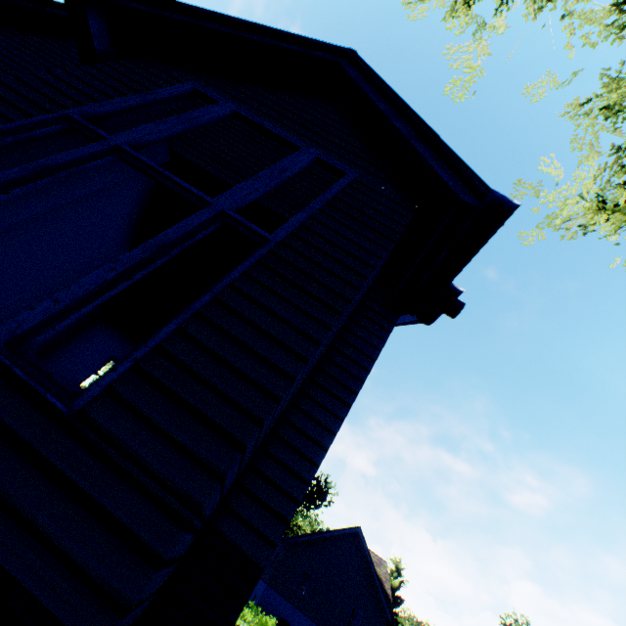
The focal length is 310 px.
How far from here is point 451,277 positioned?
11.1 ft

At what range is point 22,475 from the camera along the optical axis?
4.59 feet

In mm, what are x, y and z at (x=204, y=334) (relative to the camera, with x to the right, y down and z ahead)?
(-697, 136, 2018)

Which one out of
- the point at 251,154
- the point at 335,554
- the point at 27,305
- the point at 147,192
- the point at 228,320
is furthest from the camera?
the point at 335,554

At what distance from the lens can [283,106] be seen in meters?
4.30

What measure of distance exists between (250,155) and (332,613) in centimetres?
3425

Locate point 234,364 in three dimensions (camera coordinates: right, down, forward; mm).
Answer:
(-490, 319, 1947)

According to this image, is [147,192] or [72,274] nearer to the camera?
[72,274]

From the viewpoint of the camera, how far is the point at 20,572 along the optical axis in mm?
1229

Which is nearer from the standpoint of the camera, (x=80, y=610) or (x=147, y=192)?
(x=80, y=610)

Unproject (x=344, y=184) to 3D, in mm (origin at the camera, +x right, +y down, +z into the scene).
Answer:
(354, -1431, 3482)

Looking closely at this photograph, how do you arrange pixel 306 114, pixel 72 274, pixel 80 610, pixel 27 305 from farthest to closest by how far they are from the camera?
pixel 72 274 > pixel 27 305 > pixel 306 114 > pixel 80 610

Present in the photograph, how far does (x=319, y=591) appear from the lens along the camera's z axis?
2638 centimetres

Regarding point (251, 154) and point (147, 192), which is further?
point (147, 192)

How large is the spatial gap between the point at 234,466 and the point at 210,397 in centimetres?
39

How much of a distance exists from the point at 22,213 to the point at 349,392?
440cm

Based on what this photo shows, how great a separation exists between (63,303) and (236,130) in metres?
5.22

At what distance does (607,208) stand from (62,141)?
29.4ft

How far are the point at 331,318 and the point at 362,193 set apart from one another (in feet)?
6.01

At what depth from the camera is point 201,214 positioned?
2.64 m

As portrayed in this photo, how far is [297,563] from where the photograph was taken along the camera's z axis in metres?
27.1

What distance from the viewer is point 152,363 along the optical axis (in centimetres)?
183

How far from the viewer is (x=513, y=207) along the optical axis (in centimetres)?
269
